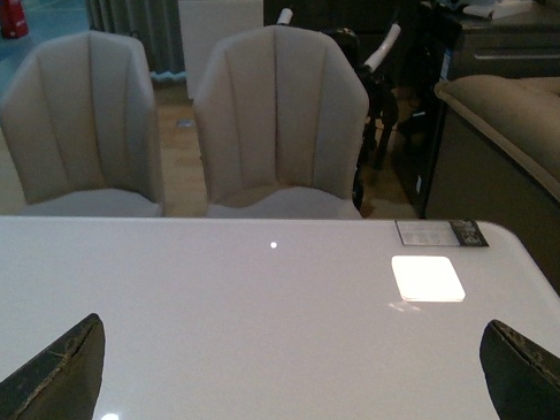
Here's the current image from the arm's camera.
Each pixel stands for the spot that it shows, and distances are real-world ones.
distance pixel column 13, row 117 to pixel column 512, row 403:
1234 millimeters.
farthest of pixel column 512, row 403 and pixel column 344, row 107:
Pixel column 344, row 107.
more remote of pixel column 13, row 117 and pixel column 343, row 336:
Pixel column 13, row 117.
pixel column 522, row 297 camera distance:
641 millimeters.
pixel column 400, row 253 depth value:
720 millimeters.
pixel column 460, row 303 z-depth:
629 millimeters.
pixel column 344, row 107 to pixel column 400, row 253 straight line:
501 millimeters.
3D distance between pixel column 522, row 297 and pixel column 460, row 303:
90 millimeters.
